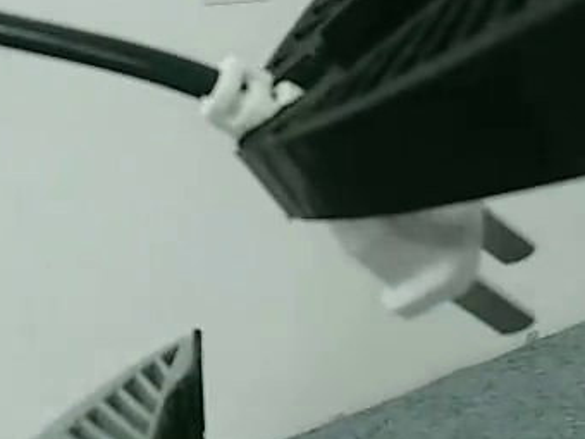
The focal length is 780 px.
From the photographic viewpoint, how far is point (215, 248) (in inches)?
22.28

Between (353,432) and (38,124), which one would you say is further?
(353,432)

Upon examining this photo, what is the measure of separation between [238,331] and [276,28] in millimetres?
225

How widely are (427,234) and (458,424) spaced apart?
1.538 ft

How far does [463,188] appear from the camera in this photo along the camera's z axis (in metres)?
0.08

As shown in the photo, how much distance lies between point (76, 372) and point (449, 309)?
11.87 inches

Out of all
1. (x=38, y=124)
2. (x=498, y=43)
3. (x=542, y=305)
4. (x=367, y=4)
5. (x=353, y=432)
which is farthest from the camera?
(x=542, y=305)

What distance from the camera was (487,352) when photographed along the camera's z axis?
2.180 ft

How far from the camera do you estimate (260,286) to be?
1.913ft

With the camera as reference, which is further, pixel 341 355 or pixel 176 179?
pixel 341 355

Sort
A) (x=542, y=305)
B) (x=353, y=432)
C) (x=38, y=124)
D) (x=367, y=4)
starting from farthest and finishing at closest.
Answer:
1. (x=542, y=305)
2. (x=353, y=432)
3. (x=38, y=124)
4. (x=367, y=4)

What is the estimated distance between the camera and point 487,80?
72mm

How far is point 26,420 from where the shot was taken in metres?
0.54

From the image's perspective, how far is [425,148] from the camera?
0.270 feet

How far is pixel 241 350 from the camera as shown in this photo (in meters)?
0.58

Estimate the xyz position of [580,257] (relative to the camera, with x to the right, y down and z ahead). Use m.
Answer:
(0.255, 0.033, 0.691)

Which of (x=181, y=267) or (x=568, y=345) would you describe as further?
(x=568, y=345)

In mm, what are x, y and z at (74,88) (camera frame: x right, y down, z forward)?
(-145, -87, 514)

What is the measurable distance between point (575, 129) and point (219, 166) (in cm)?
49.5

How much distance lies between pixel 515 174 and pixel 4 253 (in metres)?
0.49

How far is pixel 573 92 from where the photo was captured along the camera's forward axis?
0.07 m

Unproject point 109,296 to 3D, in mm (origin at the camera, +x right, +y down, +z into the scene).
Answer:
(-129, 54, 543)

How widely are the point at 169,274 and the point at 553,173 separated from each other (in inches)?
19.59
